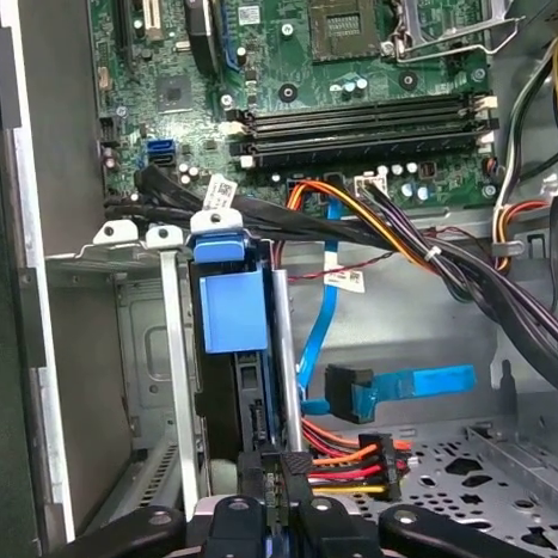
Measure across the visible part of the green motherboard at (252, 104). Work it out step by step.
Actual span ≈ 22.5 cm
Edges: (98, 104), (464, 104)
Span in pixels = 464 - 98 = 366 px
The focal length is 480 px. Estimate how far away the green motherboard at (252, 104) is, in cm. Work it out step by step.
Depth = focal length * actual span / span in pixels = 480 * 22.5 / 366 = 29.5 cm
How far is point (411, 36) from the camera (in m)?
0.286
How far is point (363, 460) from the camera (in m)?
0.175
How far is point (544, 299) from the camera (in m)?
0.232
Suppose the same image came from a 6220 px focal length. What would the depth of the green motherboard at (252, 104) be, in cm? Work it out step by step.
Depth = focal length * actual span / span in pixels = 6220 * 22.5 / 366 = 382.4 cm
